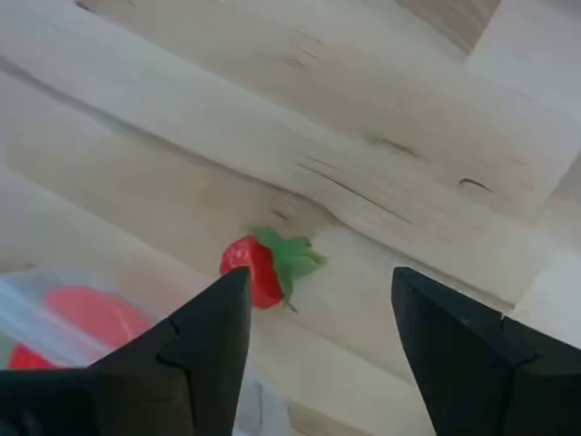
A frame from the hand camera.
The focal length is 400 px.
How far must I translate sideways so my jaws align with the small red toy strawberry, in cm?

Something like 1.8 centimeters left.

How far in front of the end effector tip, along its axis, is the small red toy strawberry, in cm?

5.7 centimeters forward.

